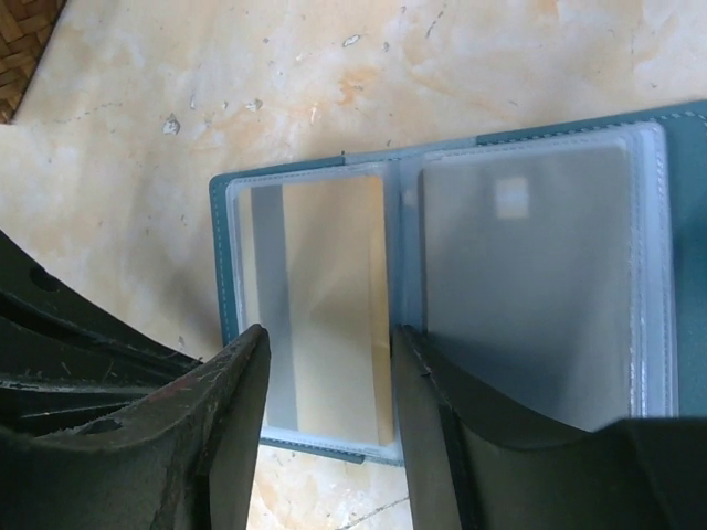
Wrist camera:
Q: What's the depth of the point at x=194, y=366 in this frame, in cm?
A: Estimated at 16.4 cm.
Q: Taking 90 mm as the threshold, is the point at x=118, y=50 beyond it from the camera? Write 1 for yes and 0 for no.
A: 1
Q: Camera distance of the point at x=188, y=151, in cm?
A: Close to 19.2 cm.
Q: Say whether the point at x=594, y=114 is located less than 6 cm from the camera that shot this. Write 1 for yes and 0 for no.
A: 0
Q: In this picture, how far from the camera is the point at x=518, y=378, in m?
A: Depth: 0.133 m.
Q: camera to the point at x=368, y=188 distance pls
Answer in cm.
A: About 14.8 cm from the camera.
